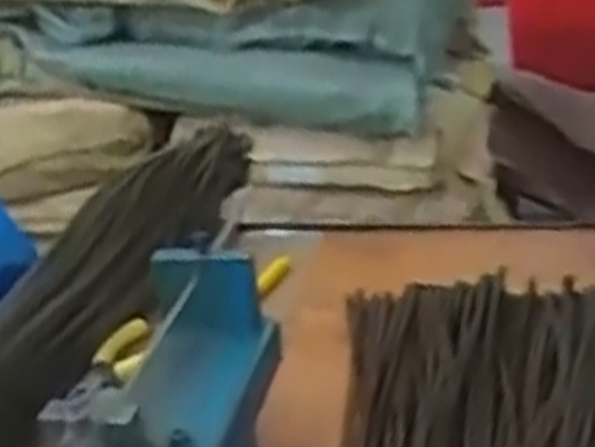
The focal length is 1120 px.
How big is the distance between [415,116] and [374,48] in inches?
5.03

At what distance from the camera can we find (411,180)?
1.702 metres

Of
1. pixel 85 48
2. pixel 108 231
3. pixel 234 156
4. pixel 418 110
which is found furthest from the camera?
pixel 85 48

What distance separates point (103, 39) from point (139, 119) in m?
0.147

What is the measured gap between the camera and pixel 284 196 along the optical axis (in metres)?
1.708

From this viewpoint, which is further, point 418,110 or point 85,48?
point 85,48

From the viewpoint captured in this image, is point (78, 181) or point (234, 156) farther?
point (78, 181)

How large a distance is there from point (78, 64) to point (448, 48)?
60.2cm

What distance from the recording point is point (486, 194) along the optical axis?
80.81 inches

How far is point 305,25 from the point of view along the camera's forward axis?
1580 millimetres

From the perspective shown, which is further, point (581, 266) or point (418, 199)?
point (418, 199)

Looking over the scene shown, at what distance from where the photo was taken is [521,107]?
236.2cm

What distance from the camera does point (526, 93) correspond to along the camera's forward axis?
7.647ft

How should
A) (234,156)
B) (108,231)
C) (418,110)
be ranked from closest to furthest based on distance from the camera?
(108,231) → (234,156) → (418,110)

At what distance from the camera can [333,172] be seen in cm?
173.5

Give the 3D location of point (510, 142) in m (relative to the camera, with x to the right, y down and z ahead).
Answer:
(0.456, -0.172, 2.456)

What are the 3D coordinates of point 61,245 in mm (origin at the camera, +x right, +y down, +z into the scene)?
(-225, 21, 1053)

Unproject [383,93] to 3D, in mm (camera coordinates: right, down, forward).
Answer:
(120, -182, 1598)

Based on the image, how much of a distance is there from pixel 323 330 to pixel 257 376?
16.5cm

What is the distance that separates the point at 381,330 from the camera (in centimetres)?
90.6

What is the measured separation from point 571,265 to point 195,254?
449mm

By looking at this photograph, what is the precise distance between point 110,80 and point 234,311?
1.041 metres

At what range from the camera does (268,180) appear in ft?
5.737
